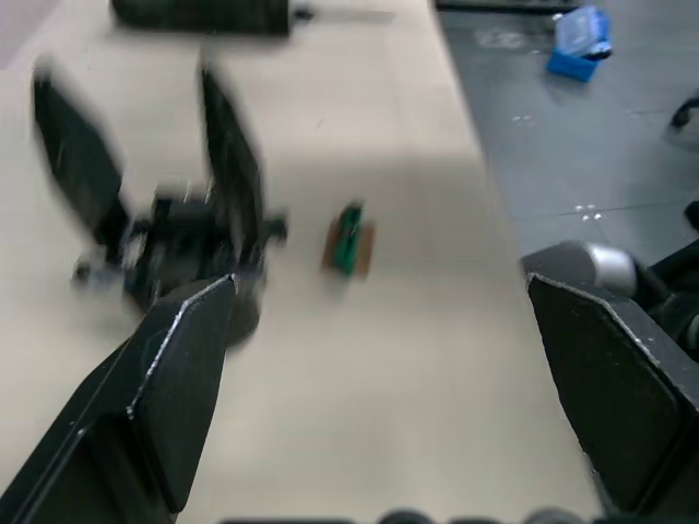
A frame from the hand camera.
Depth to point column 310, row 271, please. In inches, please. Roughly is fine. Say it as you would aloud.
Ten inches
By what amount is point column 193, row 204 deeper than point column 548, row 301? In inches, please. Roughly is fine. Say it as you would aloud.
Four inches
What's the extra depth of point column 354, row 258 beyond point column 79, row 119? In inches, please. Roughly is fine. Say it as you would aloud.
Four inches
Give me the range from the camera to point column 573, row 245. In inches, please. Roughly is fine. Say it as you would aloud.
Fifteen inches
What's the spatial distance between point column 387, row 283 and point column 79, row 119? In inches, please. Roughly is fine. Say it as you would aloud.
Six inches
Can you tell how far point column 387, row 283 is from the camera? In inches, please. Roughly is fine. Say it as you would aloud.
Ten inches
